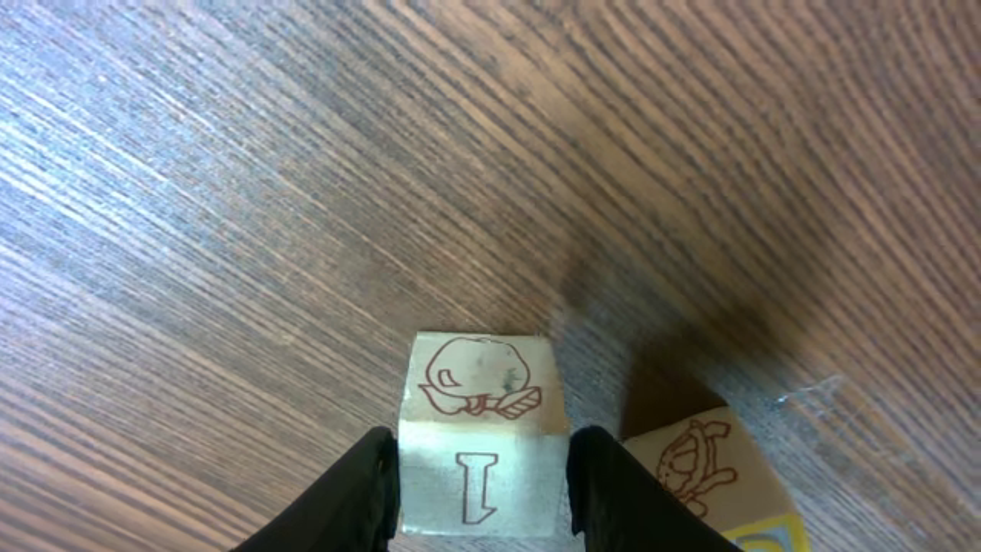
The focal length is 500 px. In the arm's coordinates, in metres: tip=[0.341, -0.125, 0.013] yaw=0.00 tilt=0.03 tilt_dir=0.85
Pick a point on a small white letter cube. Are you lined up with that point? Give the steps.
Small white letter cube: at (479, 413)
Spot straight below the gripper: (488, 453)
Gap right in the image ≈ -0.001 m
Gap up in the image ≈ 0.011 m
Image right, in the arm's axes = (cos(yaw), sin(yaw)) = (cos(0.00), sin(0.00)) = (1.000, 0.000)
Image up, in the arm's axes = (-sin(yaw), cos(yaw)) = (0.000, 1.000)
Move = gap right * image right + gap up * image up = -0.001 * (1.000, 0.000) + 0.011 * (0.000, 1.000) = (-0.001, 0.011) m
Goal = tip + move = (0.341, -0.125) + (-0.001, 0.011) = (0.340, -0.114) m
Length of the move = sqrt((-0.001)^2 + 0.011^2) = 0.011 m
Lined up (within 0.02 m)? 0.011 < 0.02, so yes
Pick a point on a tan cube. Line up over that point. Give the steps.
Tan cube: at (698, 466)
Spot straight below the gripper: (488, 453)
Gap right in the image ≈ 0.048 m
Gap up in the image ≈ -0.014 m
Image right, in the arm's axes = (cos(yaw), sin(yaw)) = (cos(0.00), sin(0.00)) = (1.000, 0.000)
Image up, in the arm's axes = (-sin(yaw), cos(yaw)) = (0.000, 1.000)
Move = gap right * image right + gap up * image up = 0.048 * (1.000, 0.000) + (-0.014) * (0.000, 1.000) = (0.048, -0.014) m
Goal = tip + move = (0.341, -0.125) + (0.048, -0.014) = (0.389, -0.139) m
Length of the move = sqrt(0.048^2 + (-0.014)^2) = 0.050 m
Lined up already (within 0.02 m)? 0.050 >= 0.02, so no
